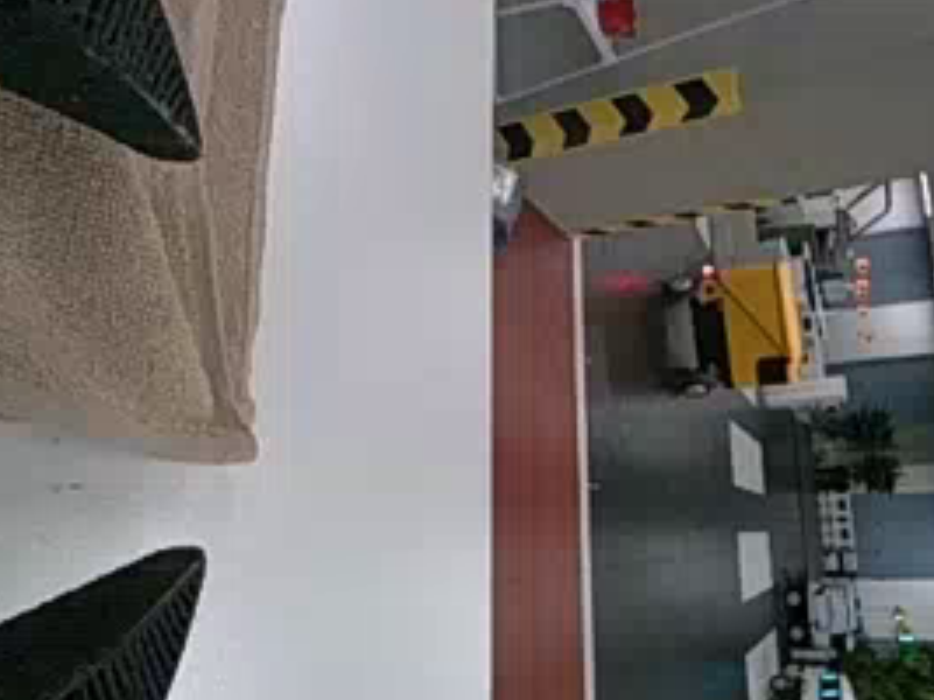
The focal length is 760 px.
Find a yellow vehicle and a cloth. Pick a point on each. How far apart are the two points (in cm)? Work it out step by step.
Yellow vehicle: at (732, 309), depth ≈ 450.8 cm
Cloth: at (68, 253), depth ≈ 20.8 cm
Difference across the image ≈ 149.0 cm
Depth difference = 450.8 - 20.8 = 430.0 cm
Distance = sqrt(difference across the image^2 + depth difference^2) = sqrt(149.0^2 + 430.0^2) = 455.1 cm
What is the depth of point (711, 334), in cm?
463.6
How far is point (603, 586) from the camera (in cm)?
319.3
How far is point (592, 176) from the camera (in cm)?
254.3
